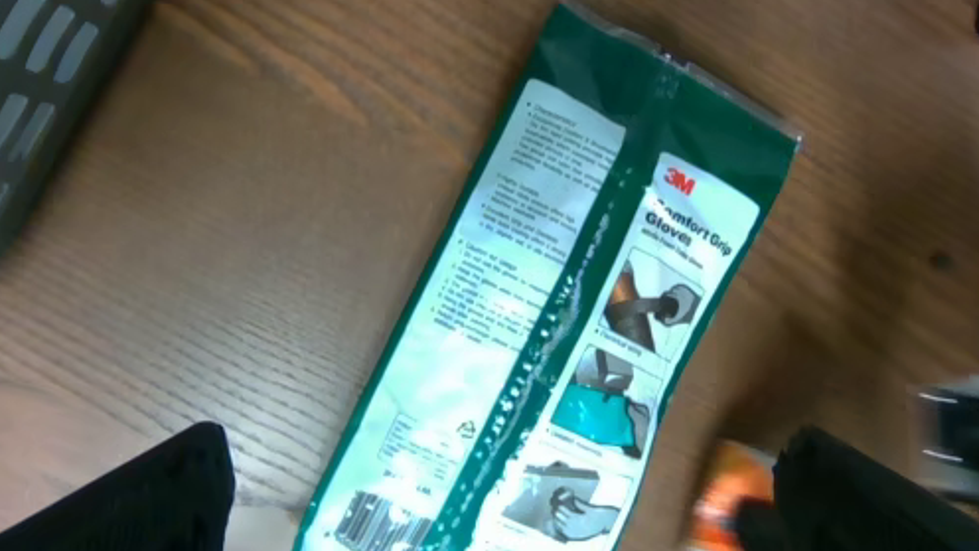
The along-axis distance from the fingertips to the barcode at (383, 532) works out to 0.12m.
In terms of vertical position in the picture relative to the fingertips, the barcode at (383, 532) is further down.
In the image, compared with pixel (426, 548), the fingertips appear higher.
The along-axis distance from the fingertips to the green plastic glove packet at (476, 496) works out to 0.13m.
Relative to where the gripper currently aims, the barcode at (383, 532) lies 0.05m to the left and 0.17m down.
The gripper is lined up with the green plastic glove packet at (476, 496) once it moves 0.01m to the left and 0.15m down.
